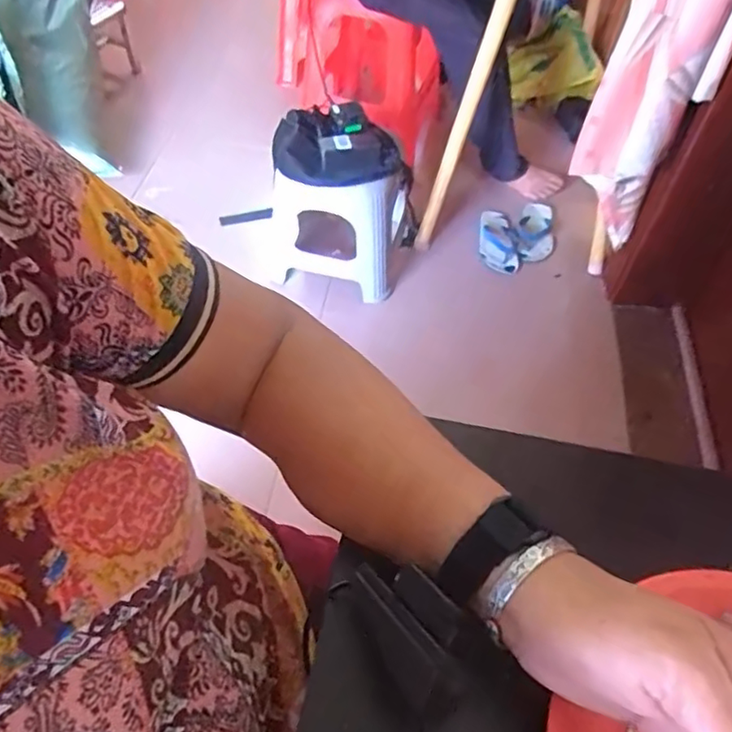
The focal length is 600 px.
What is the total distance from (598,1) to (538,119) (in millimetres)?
551

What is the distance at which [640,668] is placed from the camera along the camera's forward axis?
21.2 cm

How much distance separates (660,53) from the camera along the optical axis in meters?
1.081

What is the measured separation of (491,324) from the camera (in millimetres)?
1830

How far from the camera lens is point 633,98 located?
1.199m

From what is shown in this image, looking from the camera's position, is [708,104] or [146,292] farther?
[708,104]

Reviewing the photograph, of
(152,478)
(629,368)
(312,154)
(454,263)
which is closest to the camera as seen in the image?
(152,478)

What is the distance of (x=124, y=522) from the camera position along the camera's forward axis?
0.251m

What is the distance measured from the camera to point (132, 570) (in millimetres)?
248

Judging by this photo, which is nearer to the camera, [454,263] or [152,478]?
[152,478]

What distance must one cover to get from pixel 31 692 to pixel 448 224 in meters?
1.799

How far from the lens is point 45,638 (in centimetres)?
21.2

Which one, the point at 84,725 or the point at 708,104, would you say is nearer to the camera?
the point at 84,725

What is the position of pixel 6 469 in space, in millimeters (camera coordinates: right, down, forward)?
(-132, 38, 219)

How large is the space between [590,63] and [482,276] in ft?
2.674

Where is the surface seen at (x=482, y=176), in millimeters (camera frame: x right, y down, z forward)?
(349, -568, 1798)

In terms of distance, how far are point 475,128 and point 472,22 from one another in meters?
0.393

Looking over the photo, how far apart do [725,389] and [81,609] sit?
158.3cm

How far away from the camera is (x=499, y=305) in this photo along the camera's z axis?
1822 mm

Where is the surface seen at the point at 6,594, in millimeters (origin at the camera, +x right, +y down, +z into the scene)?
(-125, 79, 207)

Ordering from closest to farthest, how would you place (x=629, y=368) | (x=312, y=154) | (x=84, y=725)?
(x=84, y=725), (x=312, y=154), (x=629, y=368)

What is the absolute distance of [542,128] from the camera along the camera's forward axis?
2.018 meters

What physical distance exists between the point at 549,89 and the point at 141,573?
2303 millimetres
